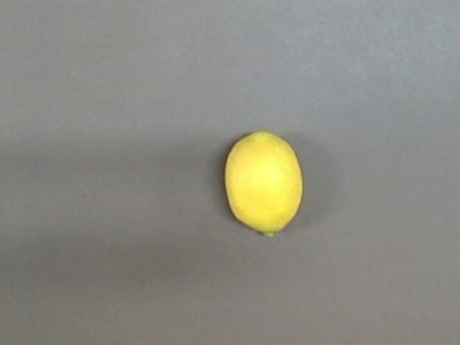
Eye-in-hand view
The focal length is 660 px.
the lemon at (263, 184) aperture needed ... 60 mm
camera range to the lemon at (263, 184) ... 516 mm
